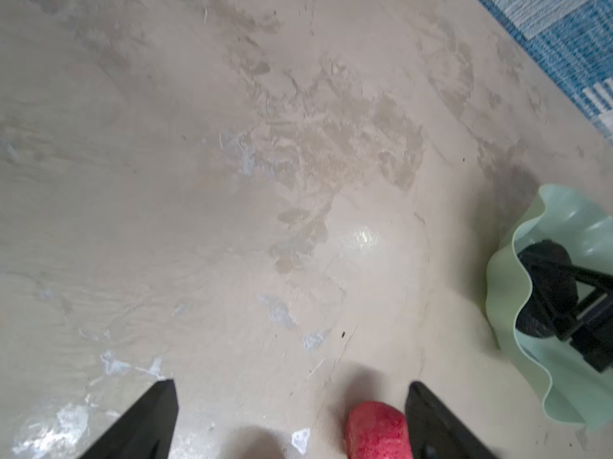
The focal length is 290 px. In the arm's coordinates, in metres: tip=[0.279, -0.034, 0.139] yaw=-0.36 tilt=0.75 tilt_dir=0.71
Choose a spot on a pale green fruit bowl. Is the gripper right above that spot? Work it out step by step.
Pale green fruit bowl: at (579, 394)
Going straight down, the gripper lands at: (214, 340)
Gap right in the picture ≈ 0.375 m
Gap up in the picture ≈ -0.070 m
Picture right, in the arm's axes = (cos(yaw), sin(yaw)) = (cos(-0.36), sin(-0.36)) = (0.936, -0.352)
Picture up, in the arm's axes = (-sin(yaw), cos(yaw)) = (0.352, 0.936)
Move = gap right × picture right + gap up × picture up = 0.375 × (0.936, -0.352) + (-0.070) × (0.352, 0.936) = (0.326, -0.198) m
Target = tip + move = (0.279, -0.034) + (0.326, -0.198) = (0.605, -0.232) m
Distance to move = √(0.326² + (-0.198)²) = 0.381 m
Lined up (within 0.02 m)? 0.381 ≥ 0.02, so no
